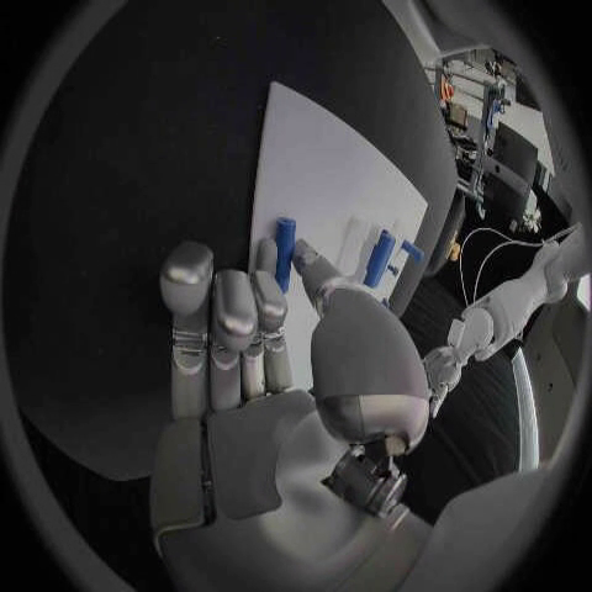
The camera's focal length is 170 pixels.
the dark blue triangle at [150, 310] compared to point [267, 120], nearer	Not visible
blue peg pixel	[286, 252]
